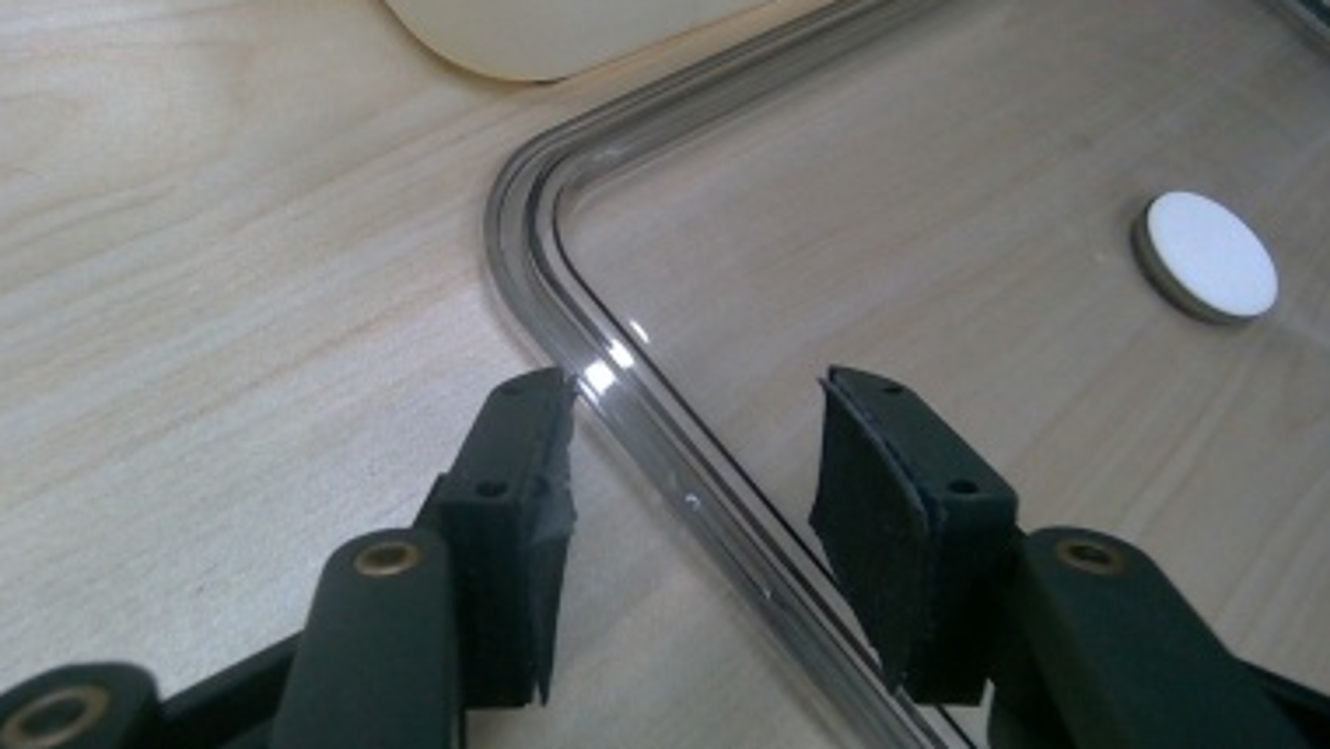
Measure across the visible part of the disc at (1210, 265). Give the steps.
Real size ~ 3.6 cm
Edges: (1149, 204), (1261, 316)
Apparent size = sqrt((1261 - 1149)**2 + (316 - 204)**2) = 158 px
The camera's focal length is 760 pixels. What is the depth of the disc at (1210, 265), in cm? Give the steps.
Depth = focal length * real size / apparent size = 760 * 3.6 / 158 = 17.3 cm
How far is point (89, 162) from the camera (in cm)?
12.4
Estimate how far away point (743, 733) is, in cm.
11.3
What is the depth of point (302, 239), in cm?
12.8
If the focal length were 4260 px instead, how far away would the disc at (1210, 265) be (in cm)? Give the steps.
Depth = focal length * real size / apparent size = 4260 * 3.6 / 158 = 97.1 cm
